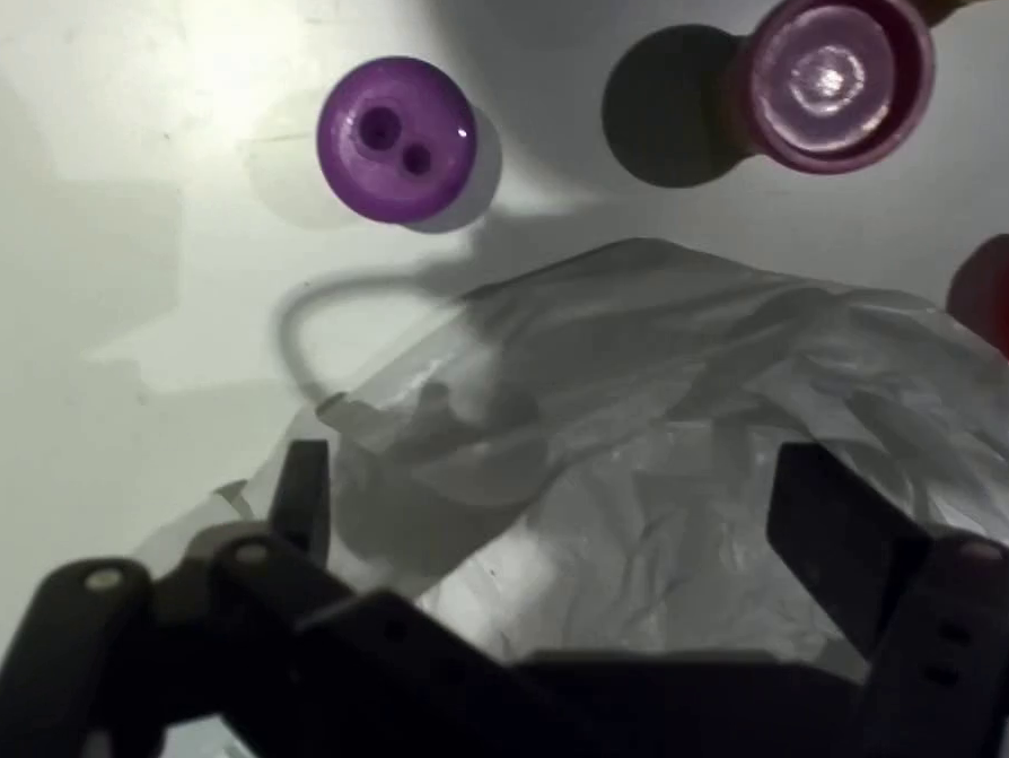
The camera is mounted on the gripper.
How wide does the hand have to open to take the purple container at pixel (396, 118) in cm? Approx. 4.4cm
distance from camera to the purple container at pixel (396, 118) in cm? Approx. 22.6cm
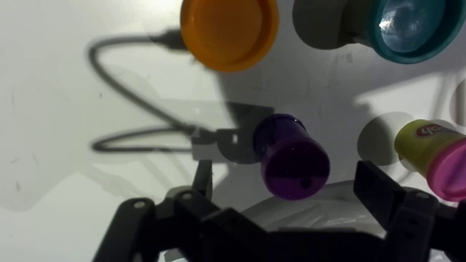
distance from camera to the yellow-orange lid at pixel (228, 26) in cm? Approx. 14.1cm
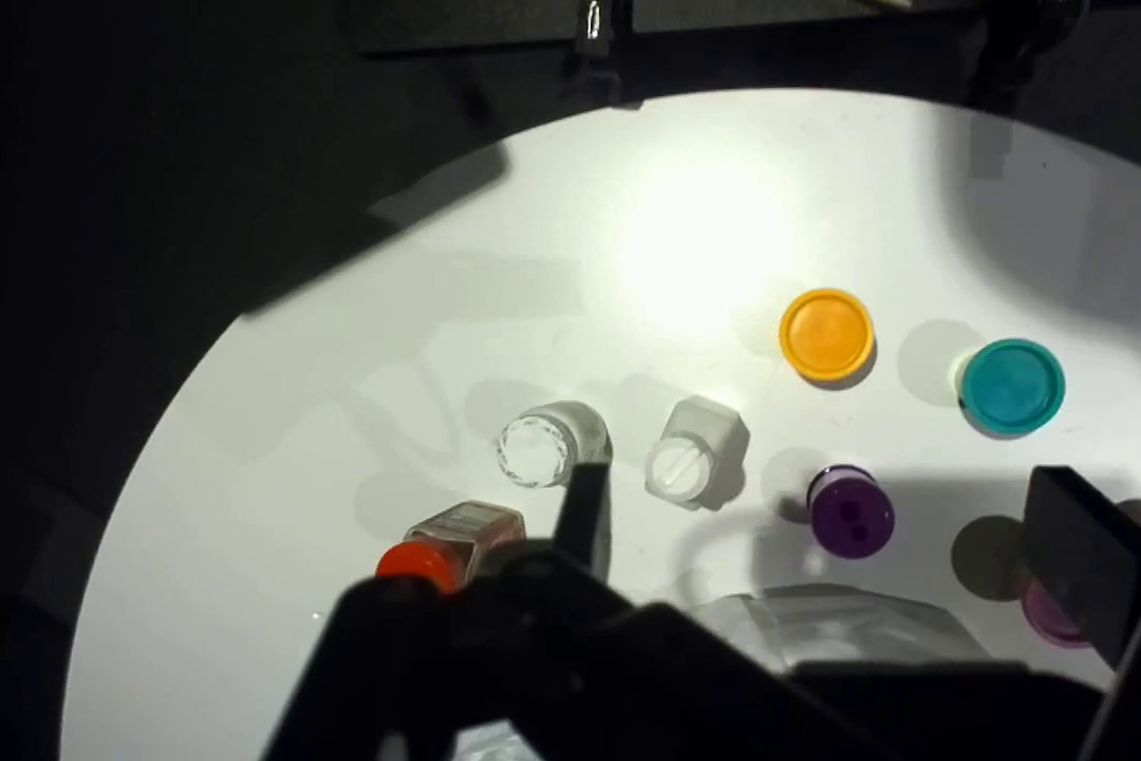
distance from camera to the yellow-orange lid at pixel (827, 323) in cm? Approx. 42.1cm
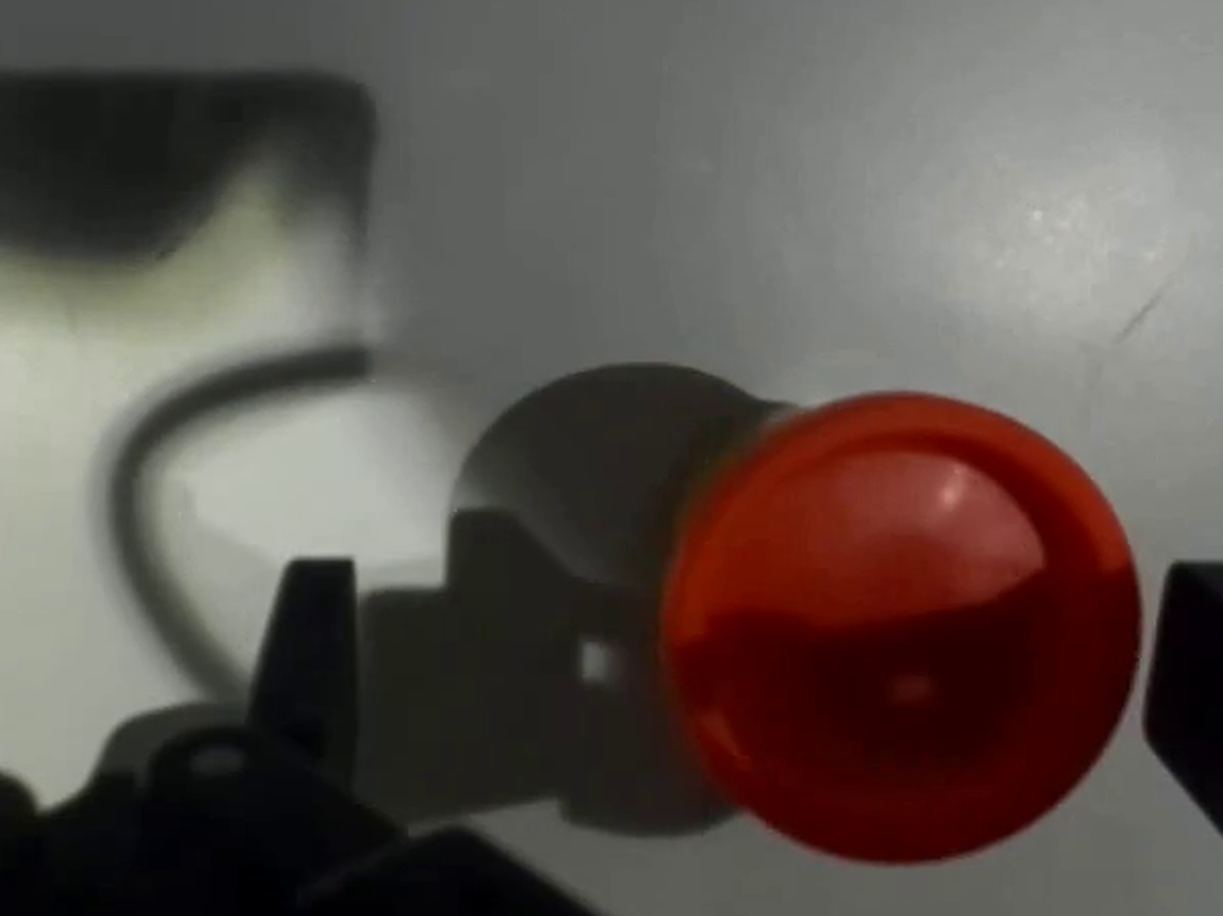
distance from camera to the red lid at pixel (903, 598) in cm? Approx. 16.5cm
